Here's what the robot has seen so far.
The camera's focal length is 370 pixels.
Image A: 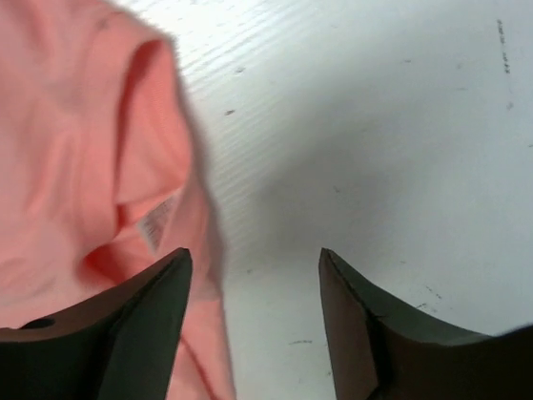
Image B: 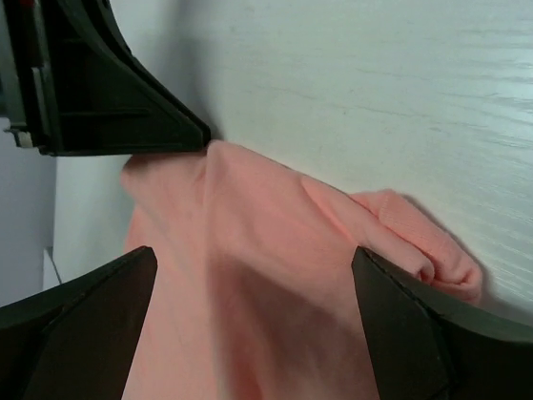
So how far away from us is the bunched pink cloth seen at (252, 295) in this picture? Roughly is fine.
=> 7 inches.
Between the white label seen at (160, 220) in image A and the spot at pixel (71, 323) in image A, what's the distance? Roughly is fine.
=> 6 inches.
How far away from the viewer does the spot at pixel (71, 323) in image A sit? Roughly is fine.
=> 3 inches.
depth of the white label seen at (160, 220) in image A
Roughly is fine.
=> 9 inches.
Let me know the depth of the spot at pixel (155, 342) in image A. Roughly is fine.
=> 4 inches.
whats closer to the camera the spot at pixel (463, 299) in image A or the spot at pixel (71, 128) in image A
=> The spot at pixel (71, 128) in image A.
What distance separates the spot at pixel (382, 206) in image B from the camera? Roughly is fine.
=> 5 inches.
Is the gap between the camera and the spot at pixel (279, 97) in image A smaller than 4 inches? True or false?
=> False.
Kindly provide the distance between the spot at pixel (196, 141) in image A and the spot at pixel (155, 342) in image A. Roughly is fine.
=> 5 inches.
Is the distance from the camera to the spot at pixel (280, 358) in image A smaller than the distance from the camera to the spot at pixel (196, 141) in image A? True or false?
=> False.
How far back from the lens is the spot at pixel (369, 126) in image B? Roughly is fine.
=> 6 inches.
